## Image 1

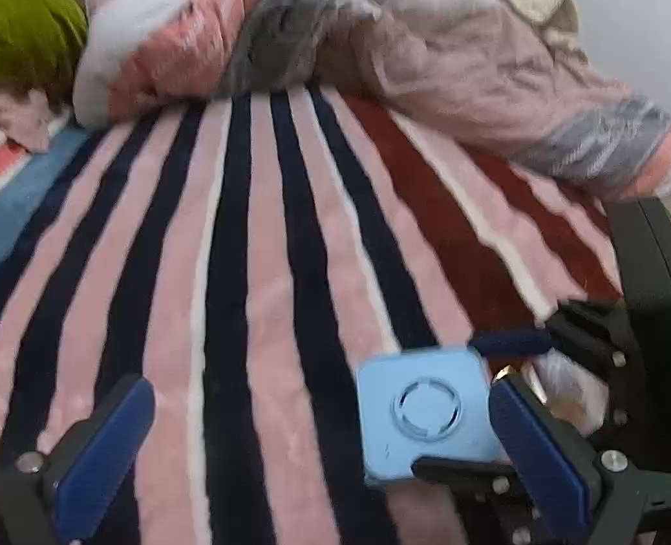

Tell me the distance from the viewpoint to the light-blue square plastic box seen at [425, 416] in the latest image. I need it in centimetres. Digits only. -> 21.1
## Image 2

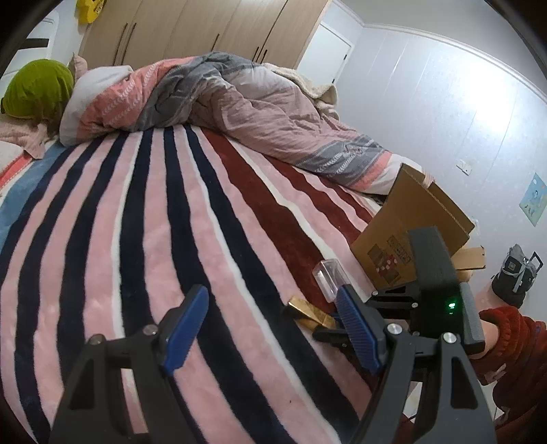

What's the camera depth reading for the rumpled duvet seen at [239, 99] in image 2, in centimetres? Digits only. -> 60.9
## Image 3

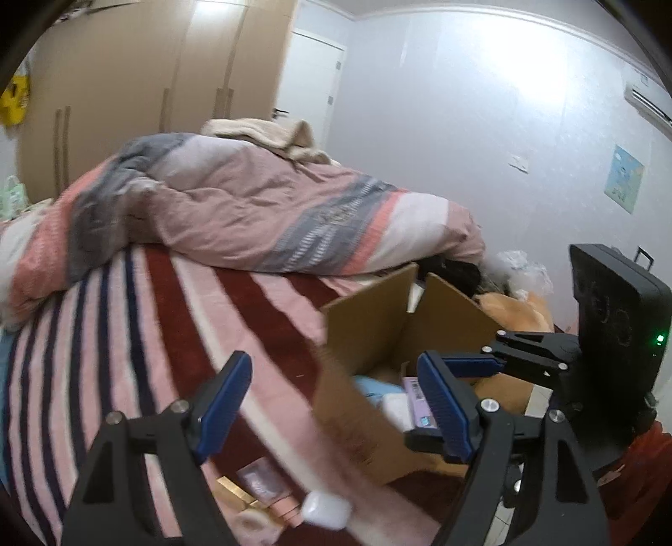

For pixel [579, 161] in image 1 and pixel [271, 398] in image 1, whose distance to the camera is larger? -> pixel [579, 161] in image 1
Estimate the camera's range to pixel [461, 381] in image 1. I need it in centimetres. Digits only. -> 22.5
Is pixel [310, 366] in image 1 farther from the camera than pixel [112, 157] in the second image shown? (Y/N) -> N
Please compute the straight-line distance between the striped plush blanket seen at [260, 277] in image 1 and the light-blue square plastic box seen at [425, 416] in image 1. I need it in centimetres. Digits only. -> 17.0
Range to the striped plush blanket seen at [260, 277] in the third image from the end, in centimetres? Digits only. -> 31.3
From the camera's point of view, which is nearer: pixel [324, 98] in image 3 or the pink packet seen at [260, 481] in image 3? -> pink packet seen at [260, 481] in image 3
